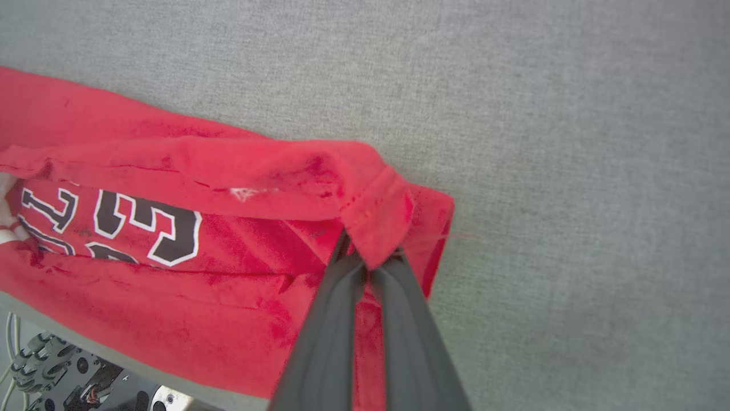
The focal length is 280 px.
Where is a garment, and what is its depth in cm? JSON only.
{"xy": [224, 204], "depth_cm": 14.0}
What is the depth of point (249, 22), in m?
0.169
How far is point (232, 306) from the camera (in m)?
0.154
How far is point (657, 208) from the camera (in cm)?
13.0
